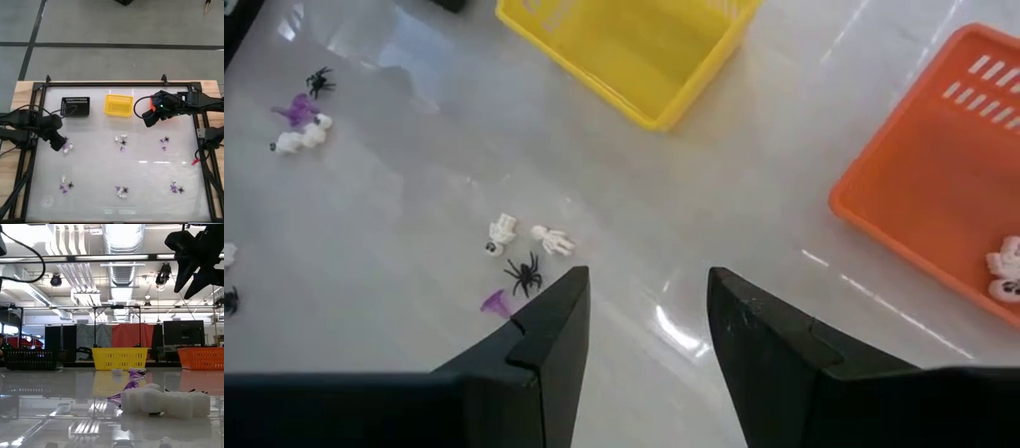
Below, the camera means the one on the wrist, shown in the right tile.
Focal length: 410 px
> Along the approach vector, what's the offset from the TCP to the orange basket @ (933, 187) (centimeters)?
13.7
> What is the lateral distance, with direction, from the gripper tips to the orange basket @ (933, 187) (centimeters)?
right 17.5
